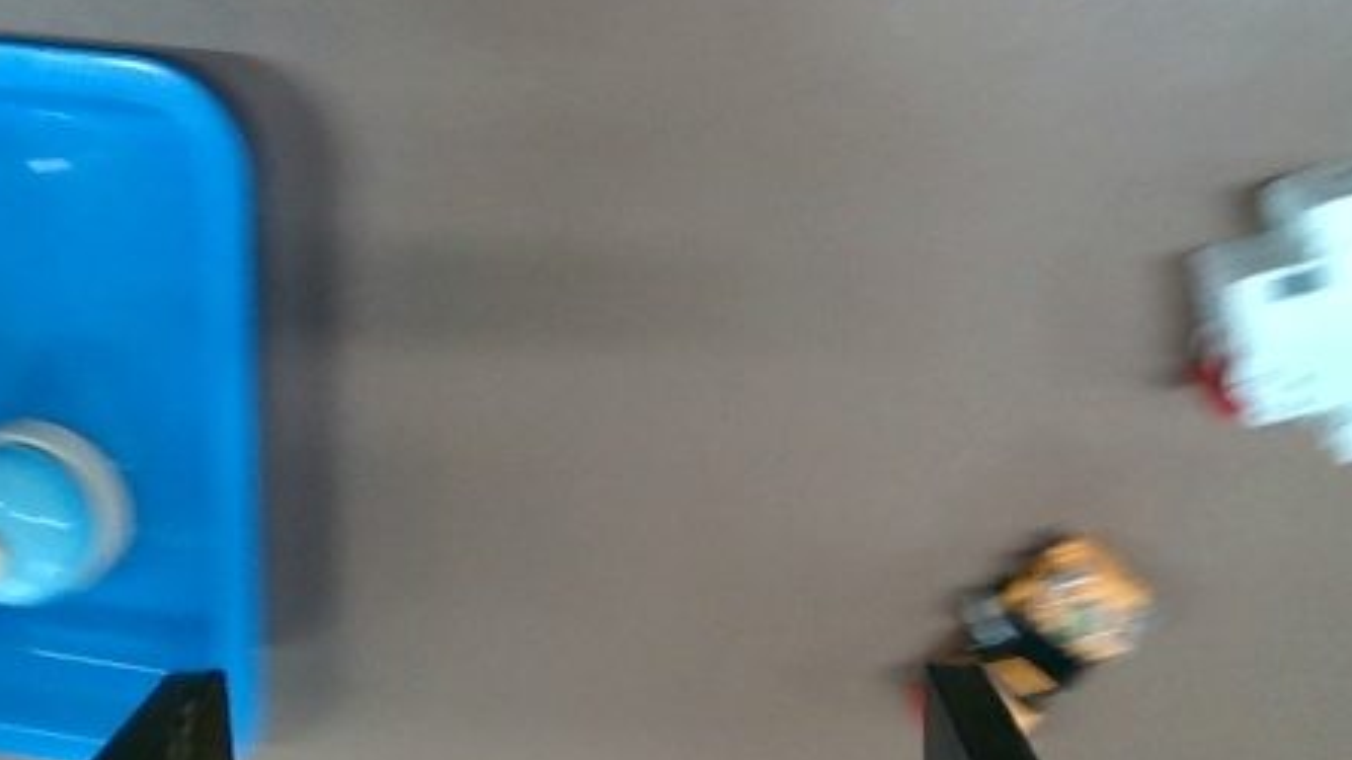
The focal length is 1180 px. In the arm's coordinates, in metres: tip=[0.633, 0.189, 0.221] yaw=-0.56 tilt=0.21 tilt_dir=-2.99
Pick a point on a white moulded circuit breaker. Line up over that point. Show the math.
White moulded circuit breaker: pixel (1347, 317)
Going straight down, the gripper lands at: (724, 270)
Offset right in the picture ≈ 0.175 m
Offset up in the picture ≈ 0.000 m
Picture right, in the arm's axes = (cos(yaw), sin(yaw)) = (cos(-0.56), sin(-0.56)) = (0.847, -0.531)
Picture up, in the arm's axes = (-sin(yaw), cos(yaw)) = (0.531, 0.847)
Move = offset right × picture right + offset up × picture up = 0.175 × (0.847, -0.531) + 0.000 × (0.531, 0.847) = (0.148, -0.093) m
Target = tip + move = (0.633, 0.189) + (0.148, -0.093) = (0.781, 0.096) m
Distance to move = √(0.148² + (-0.093)²) = 0.175 m
Lined up before moving (within 0.02 m)? 0.175 ≥ 0.02, so no
